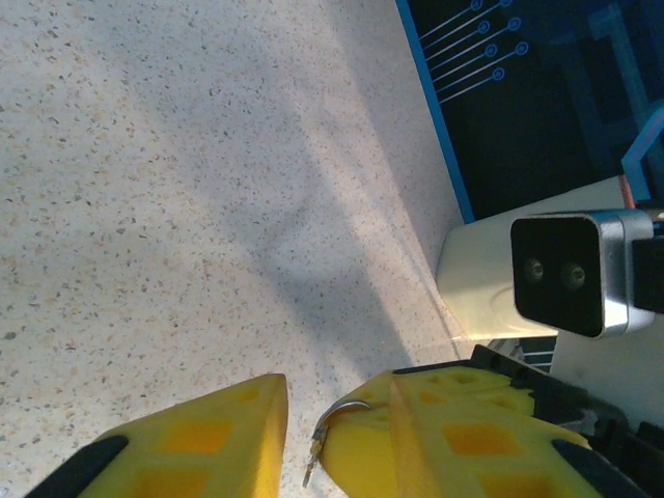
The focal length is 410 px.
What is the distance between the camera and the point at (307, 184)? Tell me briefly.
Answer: Somewhere near 13.8 inches.
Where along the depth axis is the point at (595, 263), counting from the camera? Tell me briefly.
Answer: 5.0 inches.
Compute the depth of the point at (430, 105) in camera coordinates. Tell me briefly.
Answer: Approximately 24.7 inches.
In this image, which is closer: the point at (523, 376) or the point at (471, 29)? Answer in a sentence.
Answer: That would be the point at (523, 376).
